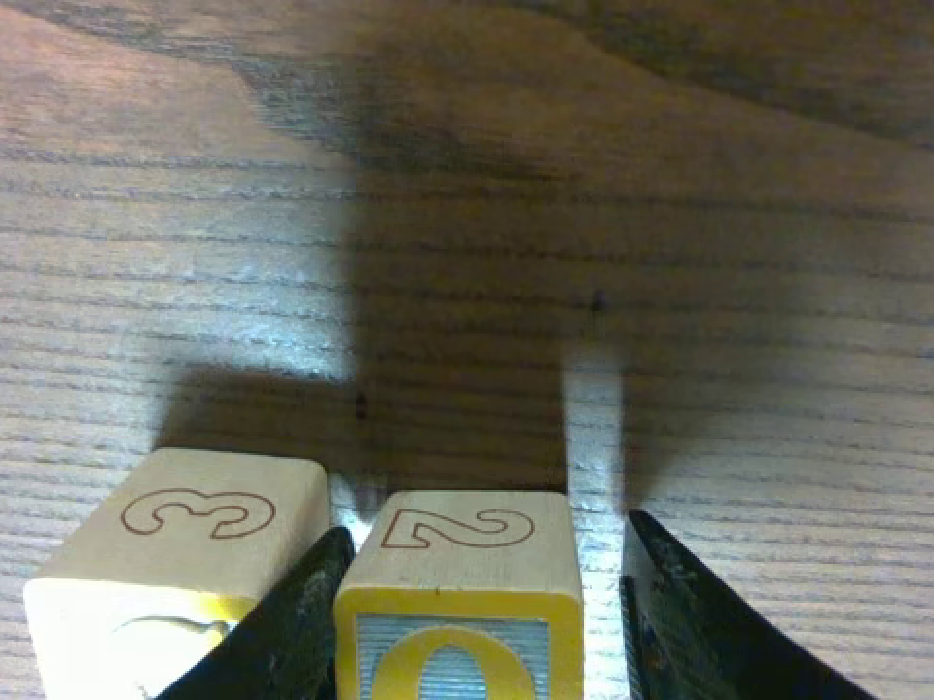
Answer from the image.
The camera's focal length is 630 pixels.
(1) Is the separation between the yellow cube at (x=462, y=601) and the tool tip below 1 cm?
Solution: No
